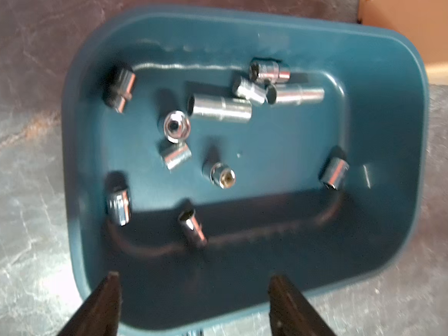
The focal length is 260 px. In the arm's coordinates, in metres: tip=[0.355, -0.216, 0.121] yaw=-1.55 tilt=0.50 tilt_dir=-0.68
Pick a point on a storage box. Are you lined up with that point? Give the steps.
Storage box: pixel (387, 44)
Going straight down, the gripper lands at: (148, 200)
Error right in the picture ≈ 0.155 m
Error up in the picture ≈ 0.104 m
Picture right, in the arm's axes = (cos(yaw), sin(yaw)) = (cos(-1.55), sin(-1.55)) = (0.021, -1.000)
Picture up, in the arm's axes = (-sin(yaw), cos(yaw)) = (1.000, 0.021)
Move = error right × picture right + error up × picture up = 0.155 × (0.021, -1.000) + 0.104 × (1.000, 0.021) = (0.107, -0.153) m
Goal = tip + move = (0.355, -0.216) + (0.107, -0.153) = (0.462, -0.369) m
Distance to move = √(0.107² + (-0.153)²) = 0.187 m
Lined up (within 0.02 m)? 0.187 ≥ 0.02, so no
